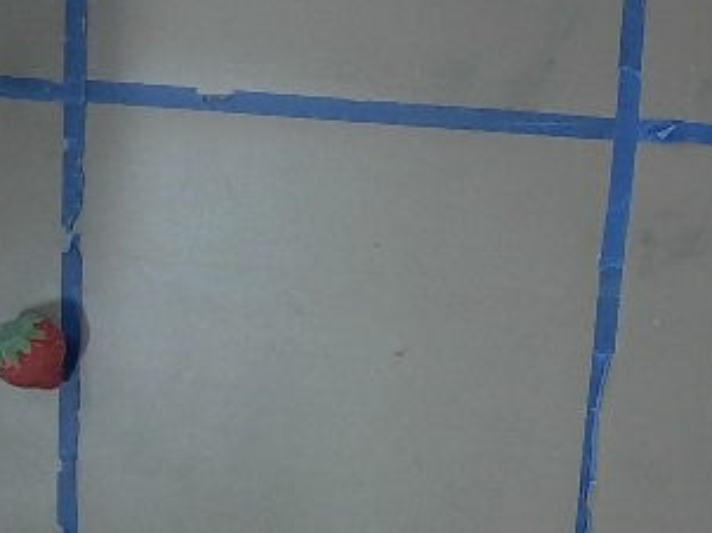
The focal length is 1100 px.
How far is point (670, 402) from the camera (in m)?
0.499
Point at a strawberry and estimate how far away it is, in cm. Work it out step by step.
Pixel: (22, 350)
Opposite edges: (24, 312), (24, 385)
Apparent size = 385 - 312 = 73 px
True size: about 3.2 cm
Depth = focal length * true size / apparent size = 1100 * 3.2 / 73 = 48.2 cm
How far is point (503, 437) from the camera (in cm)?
50.4
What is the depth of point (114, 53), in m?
0.480
